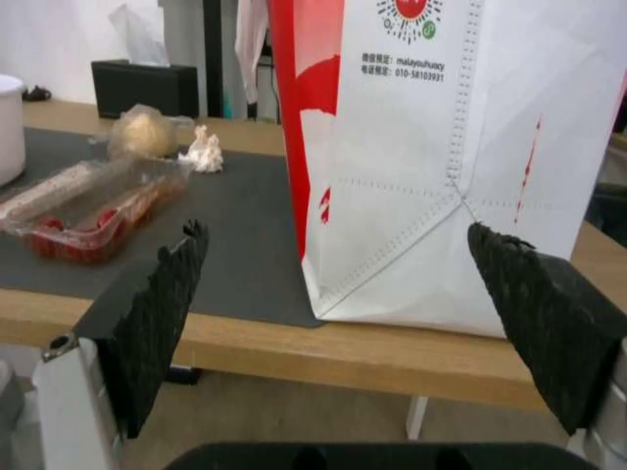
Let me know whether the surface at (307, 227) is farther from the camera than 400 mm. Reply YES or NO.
NO
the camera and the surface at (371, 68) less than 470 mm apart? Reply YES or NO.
YES
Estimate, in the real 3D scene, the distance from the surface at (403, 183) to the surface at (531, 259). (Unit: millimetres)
Just about 151 mm.
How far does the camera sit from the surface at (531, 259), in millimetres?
The depth is 95 mm.
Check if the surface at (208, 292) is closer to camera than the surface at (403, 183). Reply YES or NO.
NO
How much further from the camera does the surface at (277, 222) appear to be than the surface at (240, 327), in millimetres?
About 152 mm.
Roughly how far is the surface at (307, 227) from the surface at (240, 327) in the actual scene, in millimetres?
approx 87 mm
